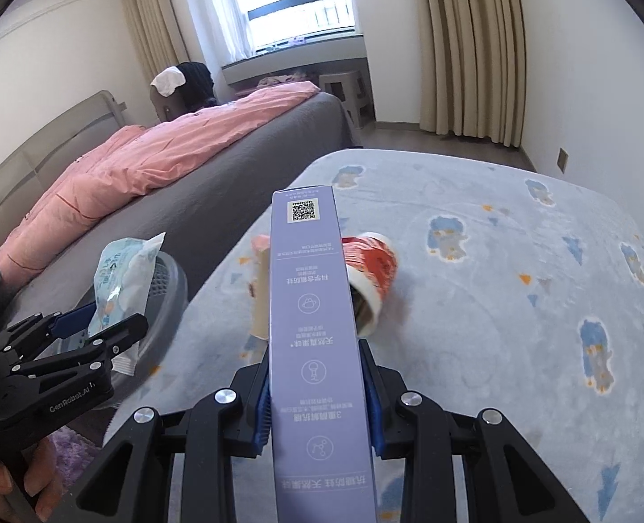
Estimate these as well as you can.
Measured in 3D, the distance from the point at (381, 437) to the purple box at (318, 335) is 4.1 cm.
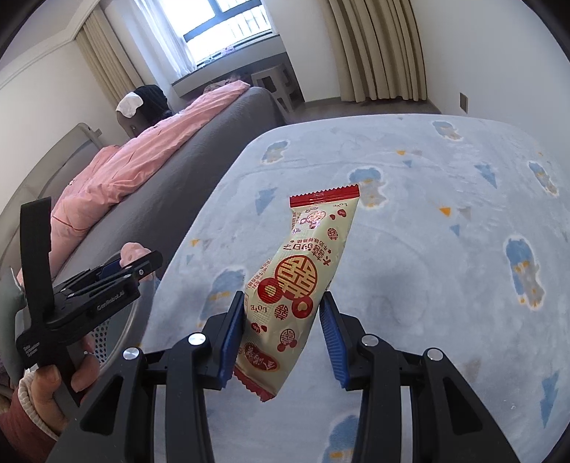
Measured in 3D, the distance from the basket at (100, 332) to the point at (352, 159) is 60.8 cm.
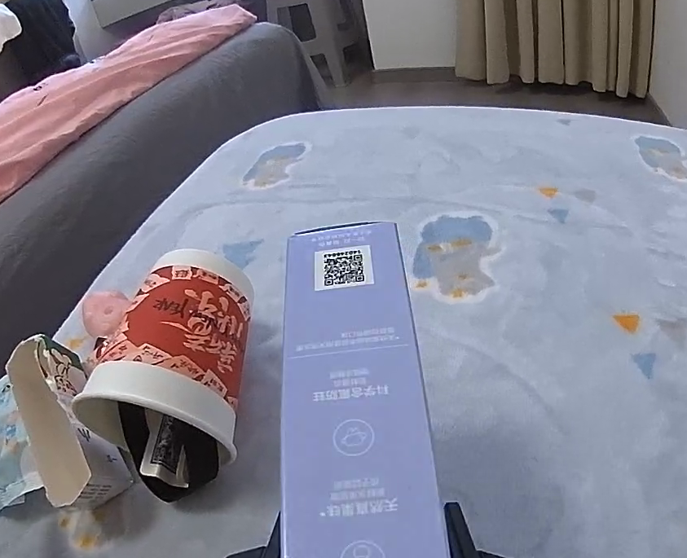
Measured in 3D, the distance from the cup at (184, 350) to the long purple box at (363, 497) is 12.0 cm.
